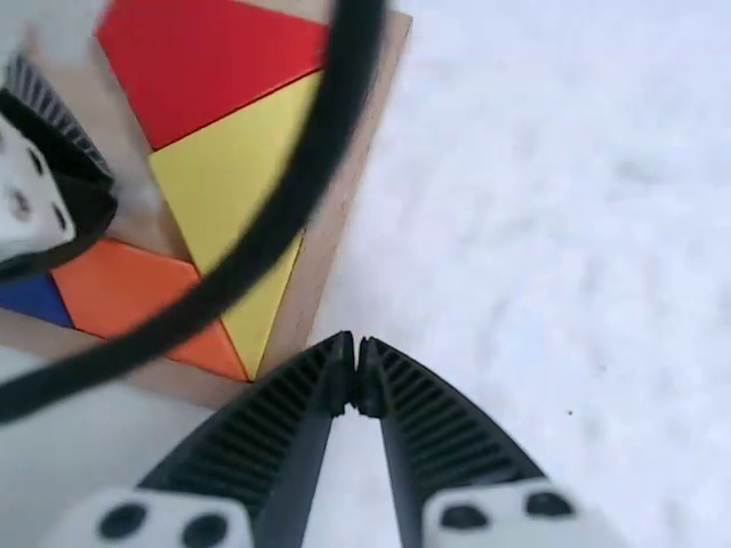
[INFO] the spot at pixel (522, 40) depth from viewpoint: 16.1 centimeters
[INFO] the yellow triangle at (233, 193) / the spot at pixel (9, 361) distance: 7.8 centimeters
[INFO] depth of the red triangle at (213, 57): 15.1 centimeters
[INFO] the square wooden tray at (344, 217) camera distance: 14.8 centimeters
